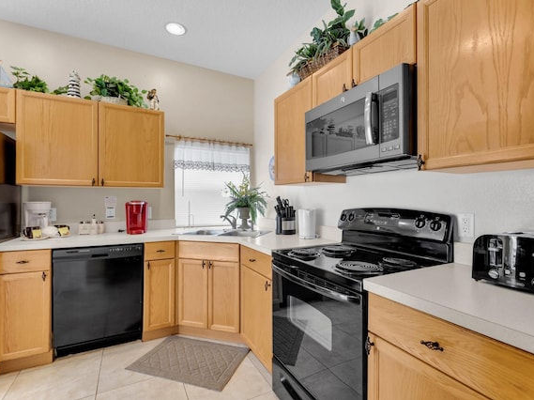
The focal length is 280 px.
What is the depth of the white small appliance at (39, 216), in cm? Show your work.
Endpoints: (23, 208), (51, 208)
Real size ~ 24.8 cm
Size in pixels = 51 - 23 = 28 px
Depth = focal length * real size / size in pixels = 280 * 24.8 / 28 = 248.0 cm
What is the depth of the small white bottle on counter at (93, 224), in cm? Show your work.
Endpoints: (94, 213), (93, 234)
Real size ~ 19.7 cm
Size in pixels = sqrt((94 - 93)**2 + (234 - 213)**2) = 21 px
Depth = focal length * real size / size in pixels = 280 * 19.7 / 21 = 262.7 cm
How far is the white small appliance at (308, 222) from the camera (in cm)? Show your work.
Endpoints: (306, 208), (307, 239)
Real size ~ 25.7 cm
Size in pixels = sqrt((307 - 306)**2 + (239 - 208)**2) = 31 px
Depth = focal length * real size / size in pixels = 280 * 25.7 / 31 = 232.1 cm
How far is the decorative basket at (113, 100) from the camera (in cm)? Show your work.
Endpoints: (99, 99), (127, 102)
Real size ~ 26.7 cm
Size in pixels = sqrt((127 - 99)**2 + (102 - 99)**2) = 28 px
Depth = focal length * real size / size in pixels = 280 * 26.7 / 28 = 267.0 cm
